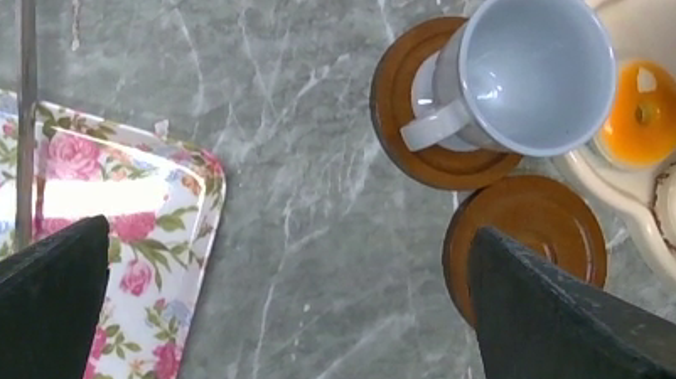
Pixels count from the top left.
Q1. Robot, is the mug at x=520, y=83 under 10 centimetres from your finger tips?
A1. No

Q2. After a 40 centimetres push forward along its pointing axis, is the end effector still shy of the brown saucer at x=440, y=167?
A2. No

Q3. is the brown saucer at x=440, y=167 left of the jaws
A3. No

